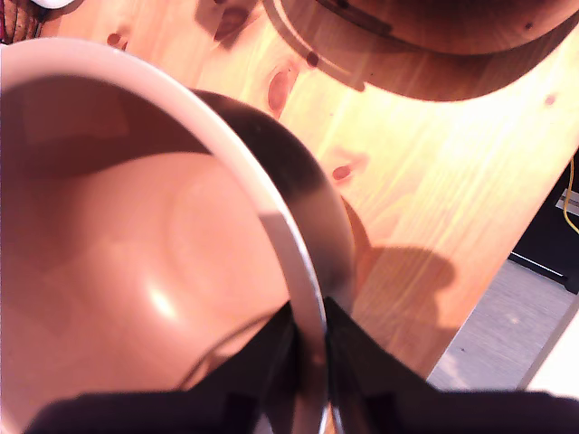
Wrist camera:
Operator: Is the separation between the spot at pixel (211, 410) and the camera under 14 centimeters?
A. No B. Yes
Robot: B.
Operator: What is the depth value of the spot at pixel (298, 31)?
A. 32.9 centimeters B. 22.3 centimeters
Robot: A.
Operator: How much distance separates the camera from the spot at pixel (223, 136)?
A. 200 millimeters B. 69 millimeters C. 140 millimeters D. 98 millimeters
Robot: D.
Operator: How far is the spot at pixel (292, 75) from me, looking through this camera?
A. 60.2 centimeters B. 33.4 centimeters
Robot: B.
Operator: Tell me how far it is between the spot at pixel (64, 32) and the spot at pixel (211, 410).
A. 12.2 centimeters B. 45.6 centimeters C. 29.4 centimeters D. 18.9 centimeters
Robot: B.
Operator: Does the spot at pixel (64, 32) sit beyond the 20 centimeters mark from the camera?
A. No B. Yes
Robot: B.
